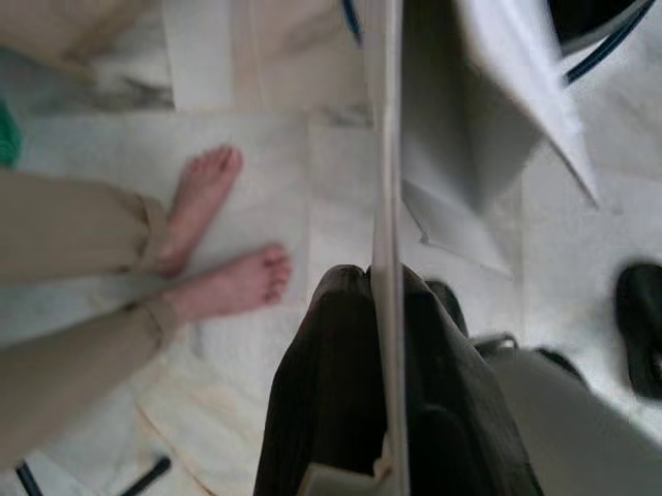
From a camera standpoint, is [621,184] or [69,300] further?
[69,300]

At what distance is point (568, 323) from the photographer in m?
0.604

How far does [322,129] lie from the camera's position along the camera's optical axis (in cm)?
66.6

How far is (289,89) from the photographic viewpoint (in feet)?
2.216

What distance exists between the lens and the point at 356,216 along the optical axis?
659 mm

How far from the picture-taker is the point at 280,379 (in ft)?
0.217

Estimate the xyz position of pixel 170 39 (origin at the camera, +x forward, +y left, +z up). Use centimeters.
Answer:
(71.7, 28.7, 36.7)

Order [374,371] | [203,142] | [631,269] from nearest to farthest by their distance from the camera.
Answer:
[374,371] < [631,269] < [203,142]

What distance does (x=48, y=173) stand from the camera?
2.712 feet

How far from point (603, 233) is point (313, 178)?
43.1 cm

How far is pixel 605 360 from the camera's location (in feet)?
1.957

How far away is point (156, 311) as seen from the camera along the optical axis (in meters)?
0.579

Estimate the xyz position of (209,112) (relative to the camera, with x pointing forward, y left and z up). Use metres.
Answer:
(0.702, 0.213, 0.235)

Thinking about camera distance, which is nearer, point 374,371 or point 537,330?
point 374,371

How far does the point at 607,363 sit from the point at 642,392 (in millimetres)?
55

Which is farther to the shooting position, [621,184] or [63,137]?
[63,137]

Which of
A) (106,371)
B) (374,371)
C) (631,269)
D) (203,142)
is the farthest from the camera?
(203,142)

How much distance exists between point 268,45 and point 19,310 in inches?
27.93

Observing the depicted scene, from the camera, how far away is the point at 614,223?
59.1 centimetres

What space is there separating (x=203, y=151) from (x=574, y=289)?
0.617m

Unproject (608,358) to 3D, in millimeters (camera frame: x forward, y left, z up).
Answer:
(596, -388, -151)

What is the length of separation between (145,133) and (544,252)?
68.6cm

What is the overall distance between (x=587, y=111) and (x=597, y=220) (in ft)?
0.516
